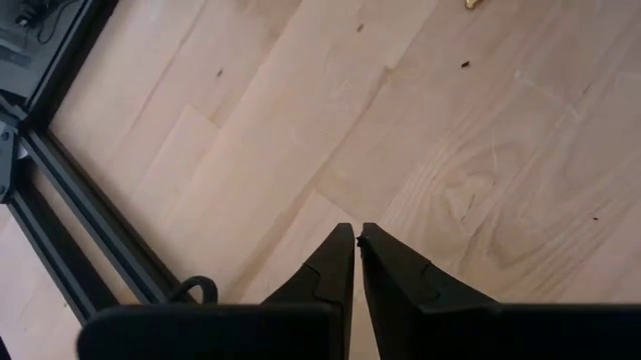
depth of the spot at column 78, row 274
Give it in cm. 26.3 cm.
The spot at column 523, row 29 is how far from the camera in cm? 17.9 cm.
Estimate, in the real 3D scene, the distance from the spot at column 446, row 96 to the spot at column 78, row 274. Give it in cm. 30.9 cm.
So how far away from us is the spot at column 578, row 145 in this picture in cm? 16.1 cm.
Which is closest to the camera between the spot at column 93, row 14 and the spot at column 446, row 96? The spot at column 446, row 96.
